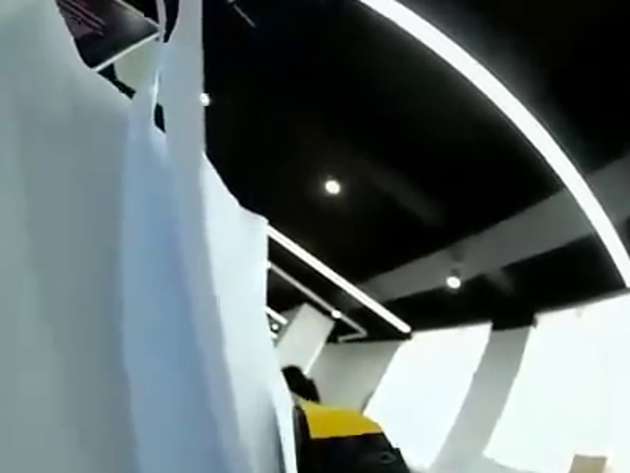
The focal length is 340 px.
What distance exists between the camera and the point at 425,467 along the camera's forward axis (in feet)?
8.820

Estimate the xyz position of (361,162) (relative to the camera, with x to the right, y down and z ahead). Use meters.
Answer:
(0.429, -0.668, 2.957)

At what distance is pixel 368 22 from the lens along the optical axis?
188.1cm

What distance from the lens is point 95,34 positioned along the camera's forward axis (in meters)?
0.307

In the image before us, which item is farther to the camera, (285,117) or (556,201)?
(285,117)

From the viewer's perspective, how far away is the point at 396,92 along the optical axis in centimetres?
222.6

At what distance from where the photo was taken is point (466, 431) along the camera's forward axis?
2.689m

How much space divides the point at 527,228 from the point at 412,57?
164.5 centimetres

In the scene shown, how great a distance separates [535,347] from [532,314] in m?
0.457

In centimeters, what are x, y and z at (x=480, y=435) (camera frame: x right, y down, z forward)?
(164.5, 186.0, 250.1)

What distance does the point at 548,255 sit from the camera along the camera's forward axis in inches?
96.18

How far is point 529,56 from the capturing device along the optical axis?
4.713 ft

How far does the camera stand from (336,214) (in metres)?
3.752

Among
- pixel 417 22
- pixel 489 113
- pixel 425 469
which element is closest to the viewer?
pixel 417 22

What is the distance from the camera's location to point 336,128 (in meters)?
2.803

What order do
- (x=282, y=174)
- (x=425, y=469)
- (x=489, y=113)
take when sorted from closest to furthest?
(x=489, y=113)
(x=425, y=469)
(x=282, y=174)

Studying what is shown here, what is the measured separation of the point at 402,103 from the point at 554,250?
179.9 cm

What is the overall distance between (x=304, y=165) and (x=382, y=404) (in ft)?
10.750

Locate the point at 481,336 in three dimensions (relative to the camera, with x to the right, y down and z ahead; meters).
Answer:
(2.037, 1.164, 3.548)

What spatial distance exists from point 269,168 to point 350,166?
3.473ft

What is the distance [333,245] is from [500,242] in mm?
2163

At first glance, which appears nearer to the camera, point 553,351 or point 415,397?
point 553,351

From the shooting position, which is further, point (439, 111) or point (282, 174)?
point (282, 174)
